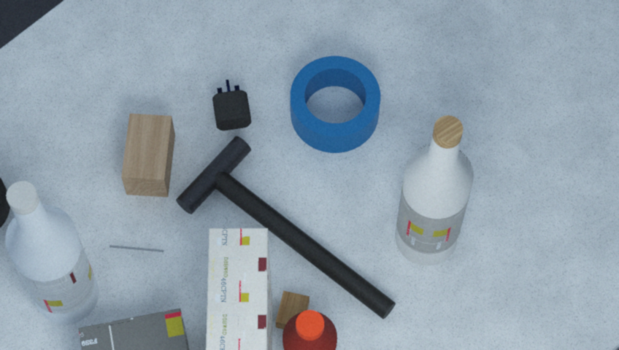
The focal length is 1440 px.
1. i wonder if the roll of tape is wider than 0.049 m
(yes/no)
yes
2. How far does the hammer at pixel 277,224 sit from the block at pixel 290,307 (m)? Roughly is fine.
0.1 m
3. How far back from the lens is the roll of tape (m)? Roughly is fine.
1.8 m
